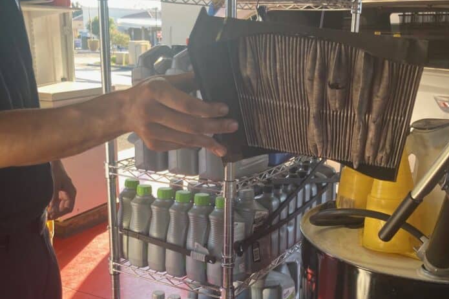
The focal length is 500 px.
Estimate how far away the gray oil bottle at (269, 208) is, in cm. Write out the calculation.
Edges: (267, 184), (269, 263)
Real span ≈ 28.6 cm
Span in pixels = √((269 - 267)² + (263 - 184)²) = 79 px
Depth = focal length · real span / span in pixels = 500 · 28.6 / 79 = 181.0 cm
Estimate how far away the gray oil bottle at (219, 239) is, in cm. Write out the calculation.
Edges: (222, 196), (217, 287)
Real span ≈ 28.7 cm
Span in pixels = √((222 - 217)² + (287 - 196)²) = 91 px
Depth = focal length · real span / span in pixels = 500 · 28.7 / 91 = 157.7 cm
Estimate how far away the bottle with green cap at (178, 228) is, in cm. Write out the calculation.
Edges: (181, 190), (174, 276)
Real span ≈ 28.3 cm
Span in pixels = √((181 - 174)² + (276 - 190)²) = 86 px
Depth = focal length · real span / span in pixels = 500 · 28.3 / 86 = 164.5 cm
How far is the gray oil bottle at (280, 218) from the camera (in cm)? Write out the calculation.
Edges: (280, 185), (280, 254)
Real span ≈ 25.9 cm
Span in pixels = 254 - 185 = 69 px
Depth = focal length · real span / span in pixels = 500 · 25.9 / 69 = 187.7 cm
